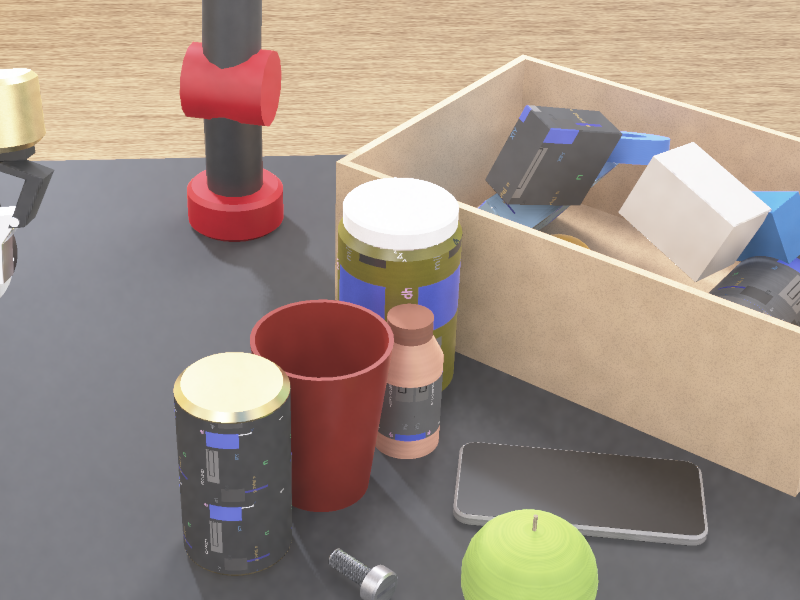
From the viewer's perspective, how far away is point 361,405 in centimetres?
85.2

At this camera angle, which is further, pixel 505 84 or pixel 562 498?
pixel 505 84

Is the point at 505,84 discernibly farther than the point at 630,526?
Yes

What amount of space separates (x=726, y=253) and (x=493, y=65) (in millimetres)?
2097

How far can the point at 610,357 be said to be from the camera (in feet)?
3.179

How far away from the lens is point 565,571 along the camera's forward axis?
2.535 feet

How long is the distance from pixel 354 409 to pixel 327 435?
2.4cm

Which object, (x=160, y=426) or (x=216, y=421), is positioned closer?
(x=216, y=421)

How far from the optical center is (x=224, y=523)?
822mm

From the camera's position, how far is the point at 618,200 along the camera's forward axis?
1.221 meters

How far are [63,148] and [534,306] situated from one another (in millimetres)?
1835

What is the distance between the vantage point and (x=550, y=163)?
3.384 feet

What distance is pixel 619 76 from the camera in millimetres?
3014

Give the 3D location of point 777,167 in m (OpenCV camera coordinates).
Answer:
(0.296, -0.104, 1.118)

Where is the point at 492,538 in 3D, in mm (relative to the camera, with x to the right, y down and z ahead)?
(51, 132, 788)

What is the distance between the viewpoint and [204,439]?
79.2 cm

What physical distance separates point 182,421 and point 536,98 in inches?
21.56
